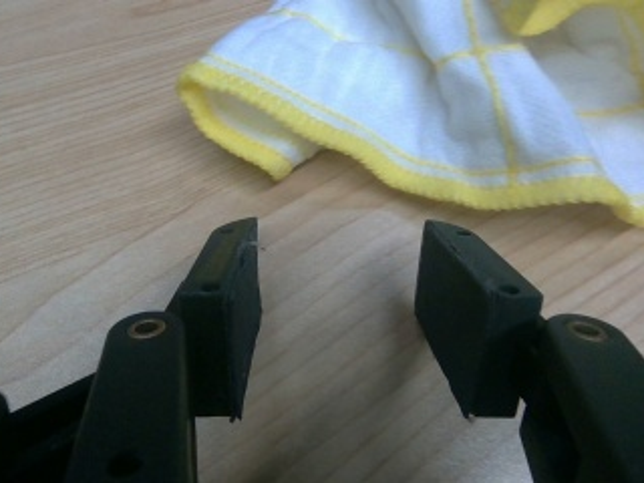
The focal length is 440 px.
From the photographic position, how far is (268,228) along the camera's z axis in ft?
0.388

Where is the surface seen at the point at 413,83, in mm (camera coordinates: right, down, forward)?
(27, -47, 130)

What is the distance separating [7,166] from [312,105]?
9.2cm

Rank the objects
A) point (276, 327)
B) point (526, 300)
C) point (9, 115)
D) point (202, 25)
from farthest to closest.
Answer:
point (202, 25) → point (9, 115) → point (276, 327) → point (526, 300)

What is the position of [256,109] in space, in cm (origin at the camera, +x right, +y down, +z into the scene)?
(-1.8, -3.5, 11.5)

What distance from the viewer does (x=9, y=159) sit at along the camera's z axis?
124mm

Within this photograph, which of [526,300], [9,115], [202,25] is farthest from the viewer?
[202,25]

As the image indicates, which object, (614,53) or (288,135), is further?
(614,53)

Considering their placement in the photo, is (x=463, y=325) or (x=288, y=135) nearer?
(x=463, y=325)

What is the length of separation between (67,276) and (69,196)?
0.026 metres

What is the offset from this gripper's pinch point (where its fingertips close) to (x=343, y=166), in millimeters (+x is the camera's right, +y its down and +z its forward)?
(2, -29, 17)

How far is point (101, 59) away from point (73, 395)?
0.127 metres

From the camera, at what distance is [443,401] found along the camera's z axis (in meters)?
0.099

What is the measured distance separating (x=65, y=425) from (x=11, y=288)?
0.062m

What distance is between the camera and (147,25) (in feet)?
0.515

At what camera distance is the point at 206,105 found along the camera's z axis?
0.378 ft

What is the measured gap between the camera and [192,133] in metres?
0.133

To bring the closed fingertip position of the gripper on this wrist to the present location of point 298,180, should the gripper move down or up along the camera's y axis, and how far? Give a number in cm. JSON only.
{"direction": "up", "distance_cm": 2.4}

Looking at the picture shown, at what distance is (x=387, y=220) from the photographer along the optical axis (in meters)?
0.122

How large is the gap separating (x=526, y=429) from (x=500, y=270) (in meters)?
0.026

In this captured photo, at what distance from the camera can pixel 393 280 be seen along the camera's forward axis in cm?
11.3

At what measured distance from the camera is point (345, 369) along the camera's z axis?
101mm

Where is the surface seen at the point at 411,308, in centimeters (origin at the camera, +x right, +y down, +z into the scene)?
(2.2, 1.7, 11.0)

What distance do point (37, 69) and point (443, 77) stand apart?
0.437ft

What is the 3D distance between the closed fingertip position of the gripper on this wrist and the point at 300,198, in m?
0.024

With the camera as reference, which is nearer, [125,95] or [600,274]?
[600,274]

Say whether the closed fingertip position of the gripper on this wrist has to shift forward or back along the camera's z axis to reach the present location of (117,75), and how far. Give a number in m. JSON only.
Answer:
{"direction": "forward", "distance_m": 0.030}
